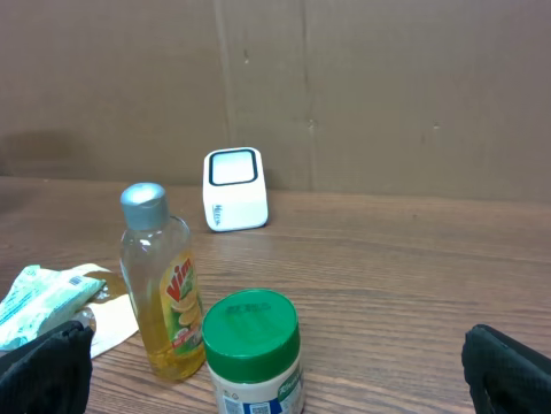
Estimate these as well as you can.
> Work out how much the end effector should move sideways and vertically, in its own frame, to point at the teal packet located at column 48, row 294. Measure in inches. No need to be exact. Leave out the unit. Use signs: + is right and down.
-9, 6
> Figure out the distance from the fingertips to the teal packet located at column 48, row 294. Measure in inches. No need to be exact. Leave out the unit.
13
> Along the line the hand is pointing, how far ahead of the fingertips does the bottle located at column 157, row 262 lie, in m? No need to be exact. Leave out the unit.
0.16
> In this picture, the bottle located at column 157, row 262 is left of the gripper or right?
left
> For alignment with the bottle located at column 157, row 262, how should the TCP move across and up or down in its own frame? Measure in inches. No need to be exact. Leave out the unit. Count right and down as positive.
-4, 3
